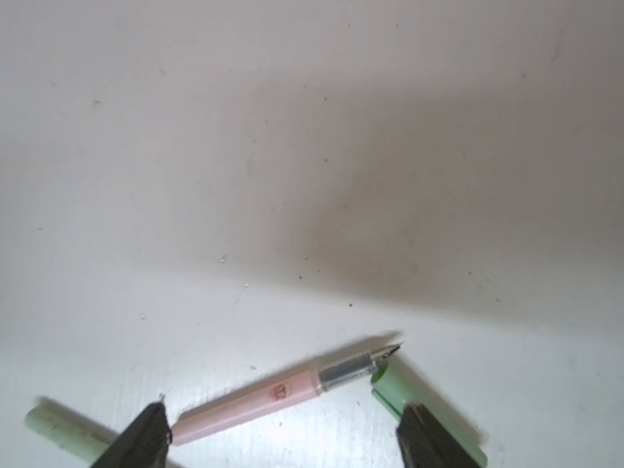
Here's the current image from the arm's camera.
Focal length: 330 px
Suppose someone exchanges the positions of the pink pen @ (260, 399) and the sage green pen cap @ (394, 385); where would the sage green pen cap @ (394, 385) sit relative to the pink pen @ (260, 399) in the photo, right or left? left
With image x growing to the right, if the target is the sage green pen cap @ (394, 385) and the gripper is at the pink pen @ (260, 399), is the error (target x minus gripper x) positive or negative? positive
